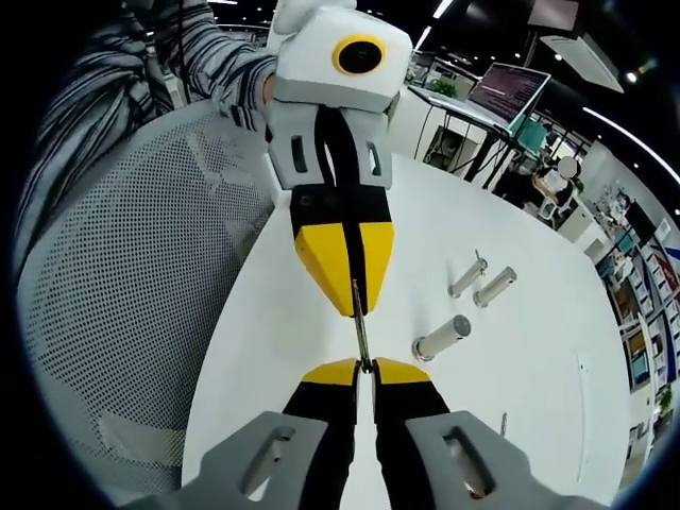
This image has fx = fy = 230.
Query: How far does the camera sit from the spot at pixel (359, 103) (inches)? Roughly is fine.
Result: 5 inches.
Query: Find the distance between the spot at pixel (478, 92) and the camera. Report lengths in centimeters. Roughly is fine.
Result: 54 centimeters.
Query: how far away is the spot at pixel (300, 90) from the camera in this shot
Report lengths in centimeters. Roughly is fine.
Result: 10 centimeters.
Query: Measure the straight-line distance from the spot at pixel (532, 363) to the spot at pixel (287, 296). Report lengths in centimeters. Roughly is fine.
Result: 33 centimeters.
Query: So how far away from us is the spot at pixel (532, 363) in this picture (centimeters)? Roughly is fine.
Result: 21 centimeters.
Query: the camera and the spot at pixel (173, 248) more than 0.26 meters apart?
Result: No.
